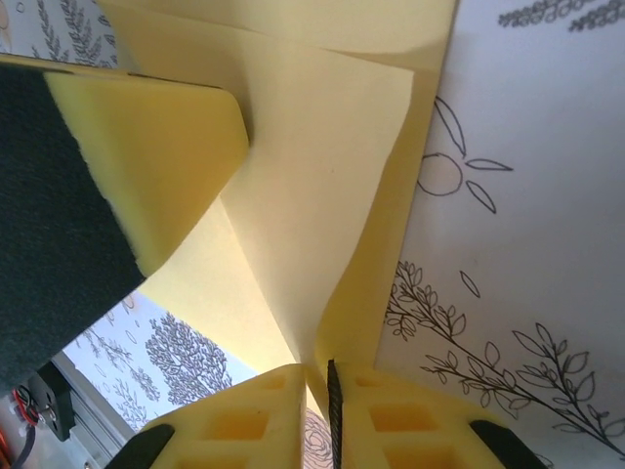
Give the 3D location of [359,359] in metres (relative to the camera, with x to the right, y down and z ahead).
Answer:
(0.011, 0.030, 0.093)

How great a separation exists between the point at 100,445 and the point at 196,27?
0.972 feet

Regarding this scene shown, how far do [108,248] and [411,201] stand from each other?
0.05m

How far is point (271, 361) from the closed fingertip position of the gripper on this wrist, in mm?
27

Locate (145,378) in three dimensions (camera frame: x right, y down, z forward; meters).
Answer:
(-0.081, 0.069, 0.180)

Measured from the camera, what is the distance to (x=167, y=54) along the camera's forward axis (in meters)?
0.10

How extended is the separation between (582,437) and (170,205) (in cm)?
8.6

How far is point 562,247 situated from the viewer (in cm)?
6.1

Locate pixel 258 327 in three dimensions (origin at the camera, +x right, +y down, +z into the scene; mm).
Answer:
(-17, 28, 114)

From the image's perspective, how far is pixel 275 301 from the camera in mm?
105

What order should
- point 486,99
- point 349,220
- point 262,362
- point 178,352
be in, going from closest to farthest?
point 486,99 < point 349,220 < point 262,362 < point 178,352

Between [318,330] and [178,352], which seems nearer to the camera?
[318,330]

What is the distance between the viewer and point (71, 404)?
10.93 inches

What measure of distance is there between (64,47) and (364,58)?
0.376 ft

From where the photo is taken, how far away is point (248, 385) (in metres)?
0.08

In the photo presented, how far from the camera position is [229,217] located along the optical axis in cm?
10.5

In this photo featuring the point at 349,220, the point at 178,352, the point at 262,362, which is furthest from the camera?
the point at 178,352

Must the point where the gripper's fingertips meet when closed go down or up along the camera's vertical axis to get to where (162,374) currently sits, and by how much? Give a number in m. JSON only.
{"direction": "down", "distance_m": 0.026}

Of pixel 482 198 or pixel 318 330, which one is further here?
pixel 318 330

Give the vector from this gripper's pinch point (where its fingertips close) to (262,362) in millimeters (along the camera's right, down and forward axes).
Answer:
(-18, 5, 26)

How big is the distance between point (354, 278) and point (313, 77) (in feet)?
0.14

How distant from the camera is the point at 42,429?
0.35 metres

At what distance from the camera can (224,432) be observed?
6.8 cm

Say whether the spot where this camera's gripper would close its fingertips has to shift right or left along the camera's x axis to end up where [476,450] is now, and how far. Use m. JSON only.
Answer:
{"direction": "right", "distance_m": 0.022}

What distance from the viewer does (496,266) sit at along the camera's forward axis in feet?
0.22
